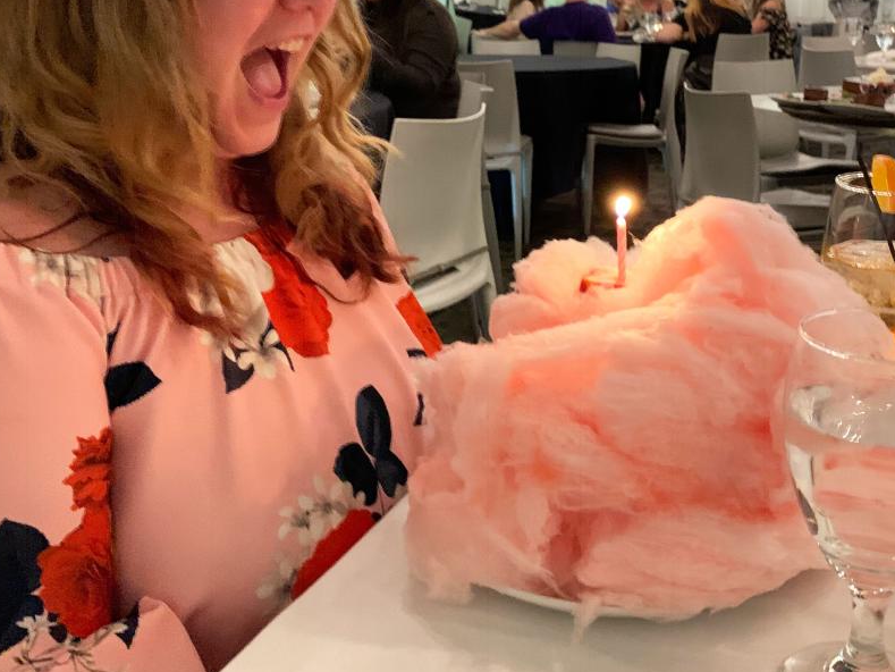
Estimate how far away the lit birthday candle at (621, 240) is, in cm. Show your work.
Endpoints: (622, 193), (622, 287)
True span ≈ 7.4 cm
Span in the image = 287 − 193 = 94 px
Focal length ≈ 1020 px
Depth = focal length × true span / span in the image = 1020 × 7.4 / 94 = 80.3 cm
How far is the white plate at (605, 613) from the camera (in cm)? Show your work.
Endpoints: (496, 592), (675, 622)
True span ≈ 11.7 cm
Span in the image = √((675 − 496)² + (622 − 592)²) = 181 px
Depth = focal length × true span / span in the image = 1020 × 11.7 / 181 = 65.9 cm
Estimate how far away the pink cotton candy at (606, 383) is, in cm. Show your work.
Endpoints: (409, 559), (822, 559)
True span ≈ 26.4 cm
Span in the image = 822 − 409 = 413 px
Depth = focal length × true span / span in the image = 1020 × 26.4 / 413 = 65.2 cm
